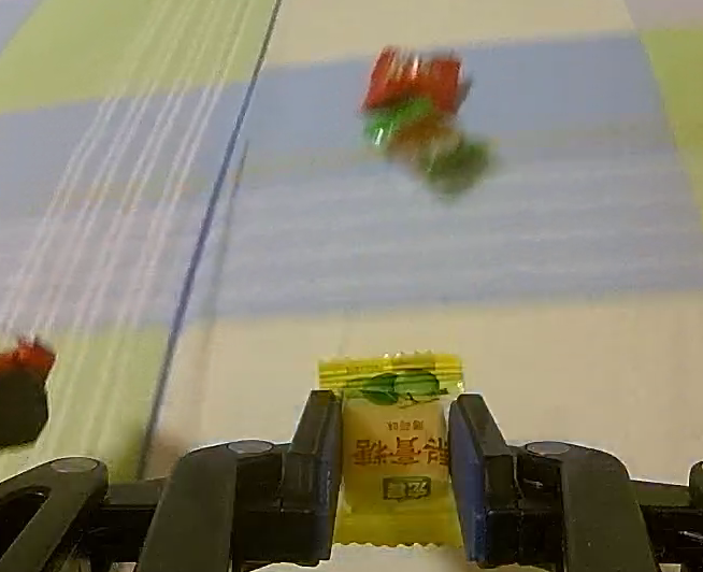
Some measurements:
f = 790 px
the point at 524,267 or the point at 529,498 in front = point at 529,498
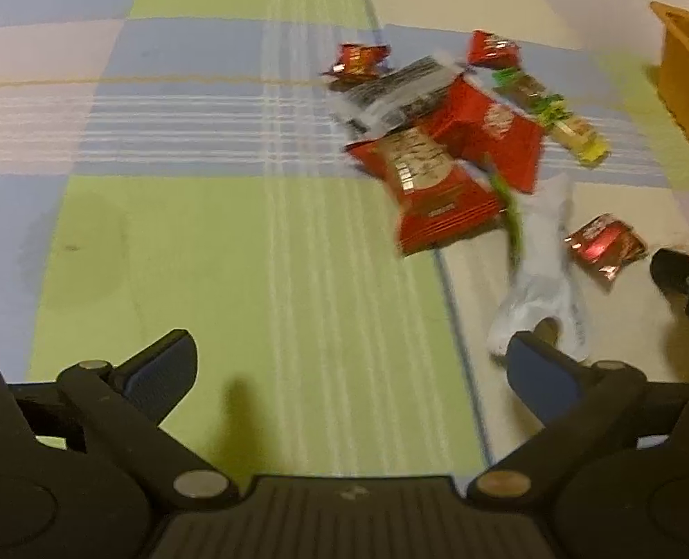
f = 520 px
the point at 513,198 or the point at 73,419 in front = point at 73,419
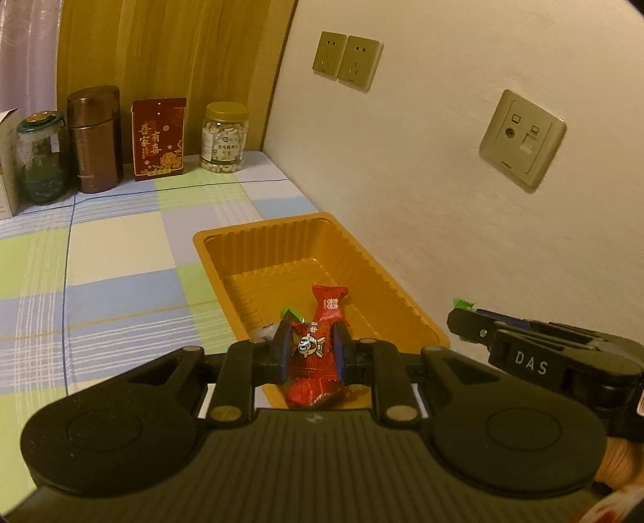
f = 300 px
the point at 135,319 or the point at 396,131 in front = point at 135,319
